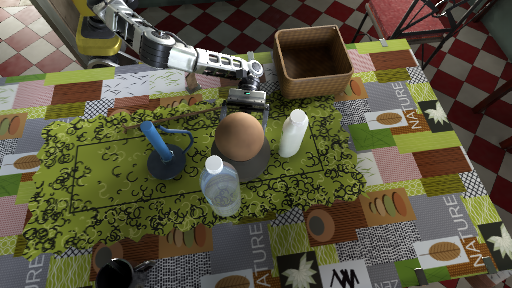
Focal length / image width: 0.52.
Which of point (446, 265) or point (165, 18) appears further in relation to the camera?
point (165, 18)

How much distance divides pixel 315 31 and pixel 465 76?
167.3cm

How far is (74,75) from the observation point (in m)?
1.023

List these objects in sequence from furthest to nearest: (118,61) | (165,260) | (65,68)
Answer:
1. (65,68)
2. (118,61)
3. (165,260)

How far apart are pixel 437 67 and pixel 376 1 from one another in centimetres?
80.4

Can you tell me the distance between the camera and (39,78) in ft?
3.327

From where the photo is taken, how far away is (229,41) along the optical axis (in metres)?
2.148

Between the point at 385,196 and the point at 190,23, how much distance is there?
2.026 metres

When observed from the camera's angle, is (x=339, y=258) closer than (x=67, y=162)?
Yes

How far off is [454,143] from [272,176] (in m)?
0.629

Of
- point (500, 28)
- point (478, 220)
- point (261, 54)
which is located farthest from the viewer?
point (500, 28)

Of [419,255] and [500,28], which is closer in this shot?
[419,255]

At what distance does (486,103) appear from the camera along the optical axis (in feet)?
5.847

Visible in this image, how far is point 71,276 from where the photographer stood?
72.7 centimetres

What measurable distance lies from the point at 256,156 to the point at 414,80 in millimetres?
708

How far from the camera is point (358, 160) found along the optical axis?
2.917ft

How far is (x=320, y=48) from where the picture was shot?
109.3 cm

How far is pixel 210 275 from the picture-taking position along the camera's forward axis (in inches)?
28.88

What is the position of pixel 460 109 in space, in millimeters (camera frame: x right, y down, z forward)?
(1419, -239, 1900)

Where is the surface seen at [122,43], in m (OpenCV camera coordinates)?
(-0.591, -0.445, 1.212)

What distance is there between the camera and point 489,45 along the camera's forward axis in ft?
7.136

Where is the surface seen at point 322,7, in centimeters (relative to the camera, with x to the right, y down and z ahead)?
(56.9, -116.7, 234.1)

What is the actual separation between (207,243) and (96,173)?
0.415m
